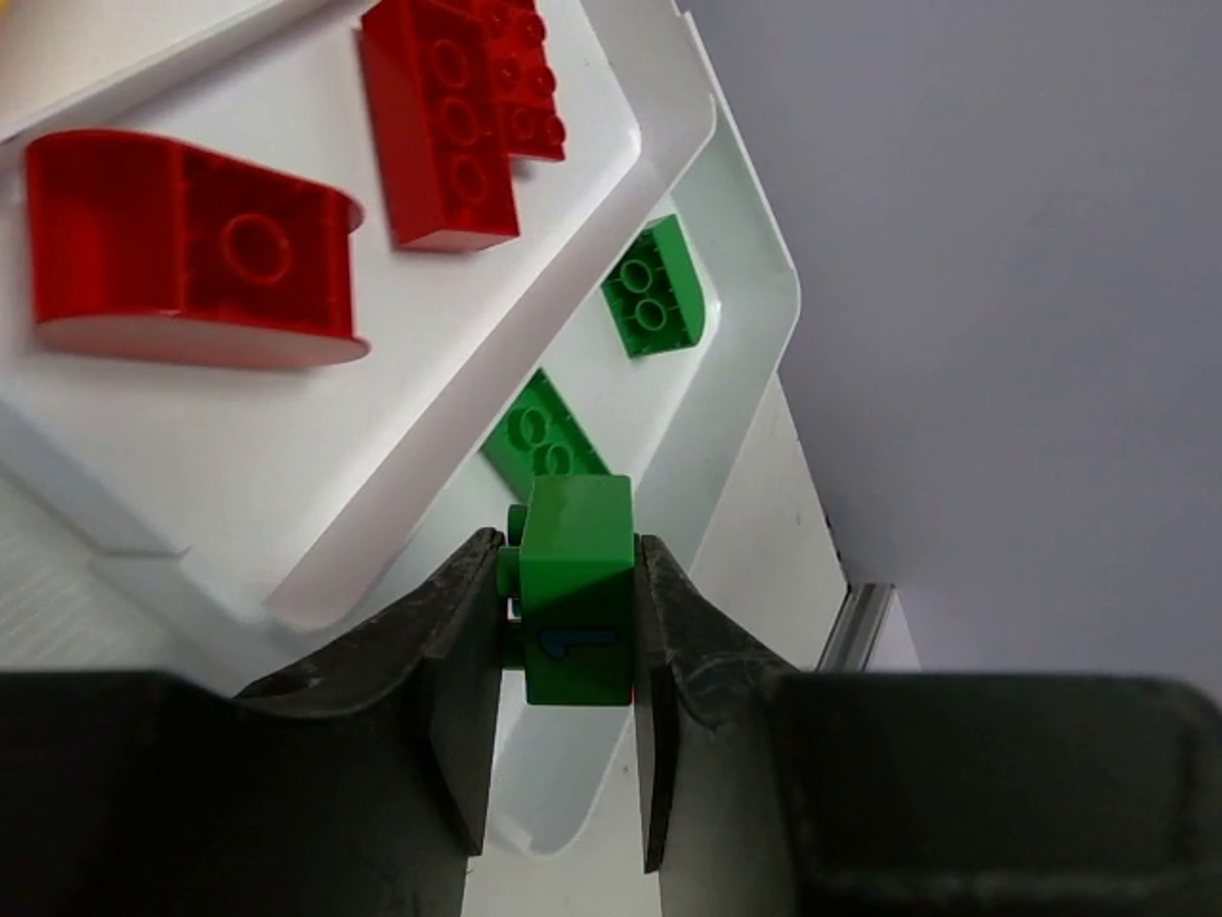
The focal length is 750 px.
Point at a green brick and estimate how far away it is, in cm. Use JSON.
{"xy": [655, 297], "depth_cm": 28.8}
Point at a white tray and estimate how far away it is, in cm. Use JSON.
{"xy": [243, 501], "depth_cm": 17.7}
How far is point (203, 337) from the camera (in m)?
0.143
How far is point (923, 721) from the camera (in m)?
0.033
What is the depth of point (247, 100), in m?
0.184
